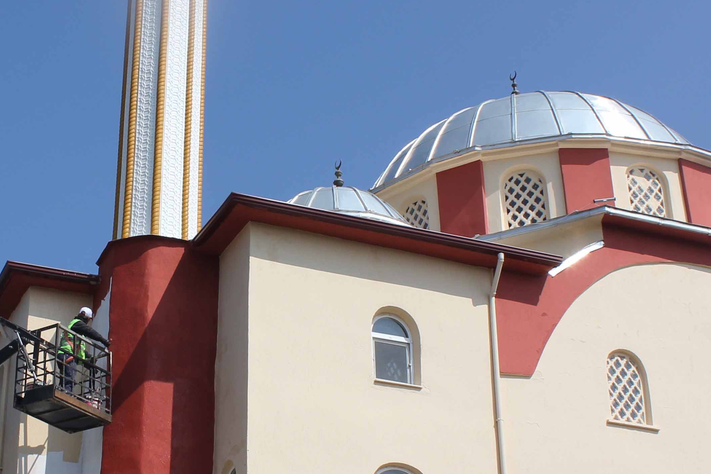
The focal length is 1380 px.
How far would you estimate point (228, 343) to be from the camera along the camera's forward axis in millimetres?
17797

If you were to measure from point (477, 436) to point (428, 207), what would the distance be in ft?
23.7

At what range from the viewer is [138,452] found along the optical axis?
1729cm

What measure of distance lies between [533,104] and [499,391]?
8.37m

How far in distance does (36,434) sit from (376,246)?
543cm

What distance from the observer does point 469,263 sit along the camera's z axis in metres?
19.1

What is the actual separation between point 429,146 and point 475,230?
8.54 ft

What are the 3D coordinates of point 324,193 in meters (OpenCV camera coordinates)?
(-0.54, -0.75, 23.48)

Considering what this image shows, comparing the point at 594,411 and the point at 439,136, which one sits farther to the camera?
the point at 439,136

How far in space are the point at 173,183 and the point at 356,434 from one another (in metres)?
5.38

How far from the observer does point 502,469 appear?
58.5 feet

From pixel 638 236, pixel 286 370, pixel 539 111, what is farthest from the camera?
pixel 539 111

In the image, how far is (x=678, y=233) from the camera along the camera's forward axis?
21.2 meters

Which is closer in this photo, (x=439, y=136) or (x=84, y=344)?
(x=84, y=344)

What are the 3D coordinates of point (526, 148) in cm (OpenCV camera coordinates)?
(292, -152, 2399)

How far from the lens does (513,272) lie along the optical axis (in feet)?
63.8

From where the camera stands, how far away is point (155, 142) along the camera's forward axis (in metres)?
20.8

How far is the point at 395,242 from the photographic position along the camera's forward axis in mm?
18493

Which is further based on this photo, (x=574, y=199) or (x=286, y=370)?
(x=574, y=199)

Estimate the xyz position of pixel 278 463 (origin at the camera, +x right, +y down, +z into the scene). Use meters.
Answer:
(-0.92, 2.70, 16.40)

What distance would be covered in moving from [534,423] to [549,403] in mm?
446

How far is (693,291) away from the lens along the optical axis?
21.0 m

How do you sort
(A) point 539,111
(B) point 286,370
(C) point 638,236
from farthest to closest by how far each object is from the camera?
(A) point 539,111, (C) point 638,236, (B) point 286,370
